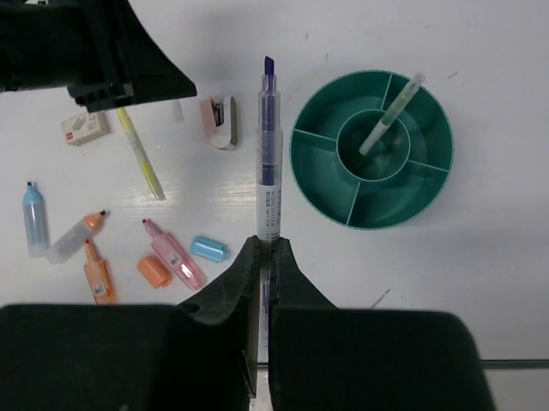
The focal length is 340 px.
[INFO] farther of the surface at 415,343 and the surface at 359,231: the surface at 359,231
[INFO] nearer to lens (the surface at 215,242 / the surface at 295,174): the surface at 295,174
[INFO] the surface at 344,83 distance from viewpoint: 32.6 cm
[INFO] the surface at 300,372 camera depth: 3.0 cm
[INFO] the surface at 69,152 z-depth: 45.3 cm
